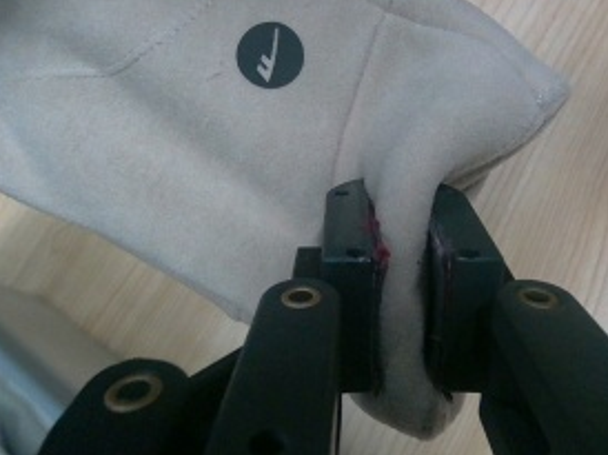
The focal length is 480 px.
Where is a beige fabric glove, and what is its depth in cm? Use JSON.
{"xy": [203, 78], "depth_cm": 14.6}
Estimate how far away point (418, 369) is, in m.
0.09
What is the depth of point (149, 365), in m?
0.06
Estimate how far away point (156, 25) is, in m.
0.15
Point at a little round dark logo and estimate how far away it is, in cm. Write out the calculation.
Position in the image: (258, 49)
Edge pixels: (238, 55), (302, 55)
Span in pixels = 302 - 238 = 64 px
Physical span ≈ 2.0 cm
Depth = focal length · physical span / span in pixels = 480 · 2.0 / 64 = 15.0 cm
